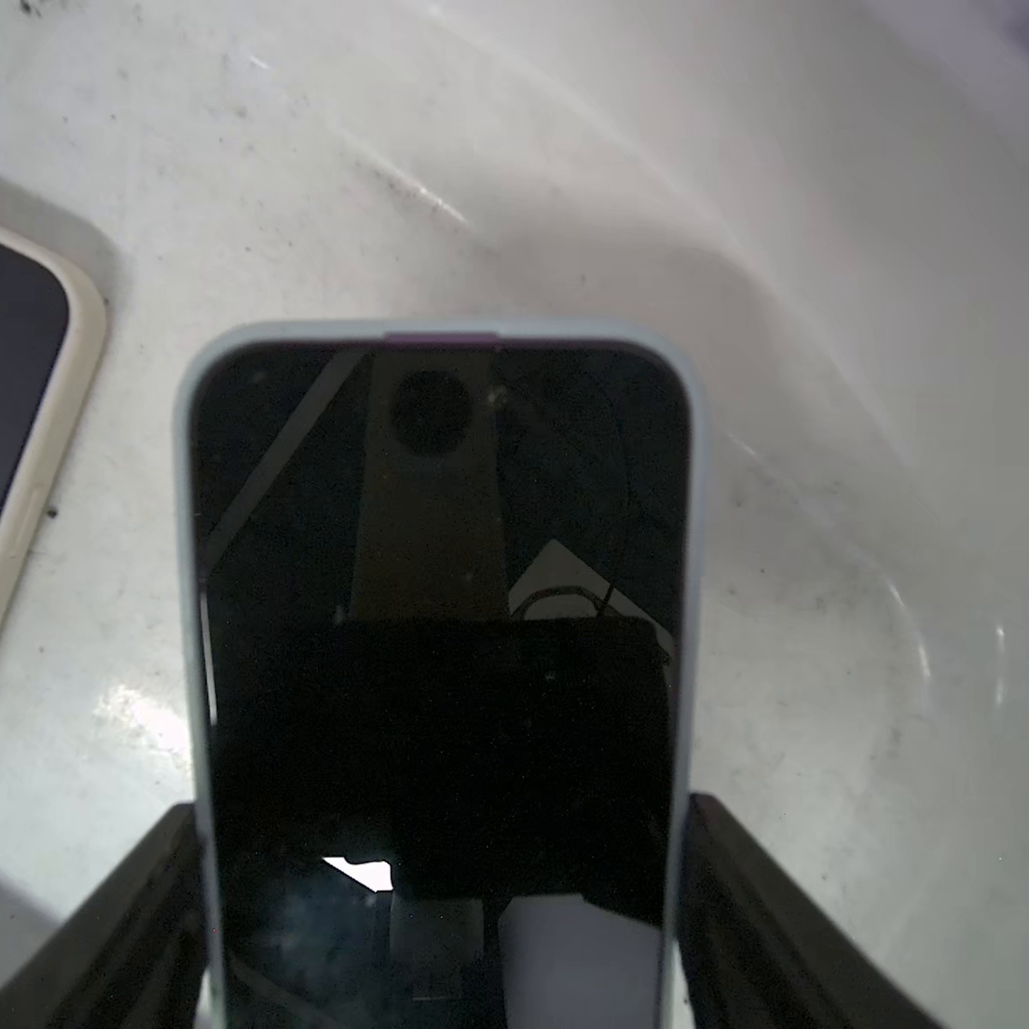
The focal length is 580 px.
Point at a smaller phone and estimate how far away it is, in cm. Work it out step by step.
Position in the image: (483, 919)
Edges: (189, 674), (691, 674)
Size in the image = 691 - 189 = 502 px
True size ≈ 7.4 cm
Depth = focal length * true size / size in the image = 580 * 7.4 / 502 = 8.5 cm
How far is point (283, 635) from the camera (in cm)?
8.4
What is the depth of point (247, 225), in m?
0.135
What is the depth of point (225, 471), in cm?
8.2
